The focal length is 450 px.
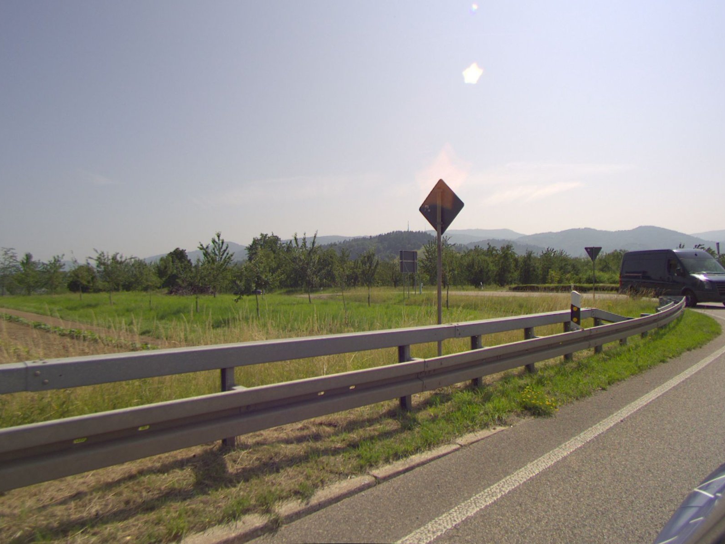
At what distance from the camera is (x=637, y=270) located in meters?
23.7

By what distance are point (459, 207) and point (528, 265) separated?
64215 millimetres

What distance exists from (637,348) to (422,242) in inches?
2407

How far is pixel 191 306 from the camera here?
94.8 feet

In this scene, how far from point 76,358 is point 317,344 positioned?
7.43 m

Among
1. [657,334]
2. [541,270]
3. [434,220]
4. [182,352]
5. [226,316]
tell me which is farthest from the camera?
[541,270]

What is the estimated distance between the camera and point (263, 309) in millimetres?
26549

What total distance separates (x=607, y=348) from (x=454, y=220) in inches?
160

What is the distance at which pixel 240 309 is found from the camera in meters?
26.0

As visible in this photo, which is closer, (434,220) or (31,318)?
(434,220)

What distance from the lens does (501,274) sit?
6134cm

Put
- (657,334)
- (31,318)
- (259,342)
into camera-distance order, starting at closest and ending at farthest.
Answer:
(657,334), (259,342), (31,318)

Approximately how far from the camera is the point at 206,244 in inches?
1675

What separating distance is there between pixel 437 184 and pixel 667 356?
4968 millimetres

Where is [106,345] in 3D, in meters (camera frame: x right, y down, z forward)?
(-9.08, 2.51, 15.68)

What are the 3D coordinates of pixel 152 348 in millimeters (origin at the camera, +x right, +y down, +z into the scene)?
(-6699, 2352, 14171)

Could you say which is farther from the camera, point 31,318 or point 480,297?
point 480,297

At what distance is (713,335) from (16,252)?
66.0 meters

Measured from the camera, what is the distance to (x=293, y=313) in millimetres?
23588

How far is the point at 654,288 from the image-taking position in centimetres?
2233

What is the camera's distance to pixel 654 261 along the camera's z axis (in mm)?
22336

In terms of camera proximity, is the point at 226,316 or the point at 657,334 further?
the point at 226,316

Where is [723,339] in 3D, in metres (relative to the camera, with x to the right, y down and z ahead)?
(7.92, 1.42, 10.18)
